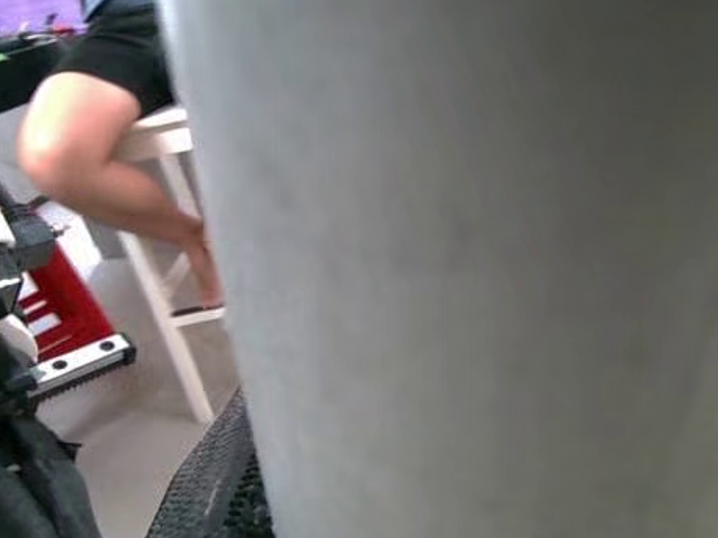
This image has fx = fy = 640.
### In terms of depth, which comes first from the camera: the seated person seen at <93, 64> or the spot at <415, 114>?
spot at <415, 114>

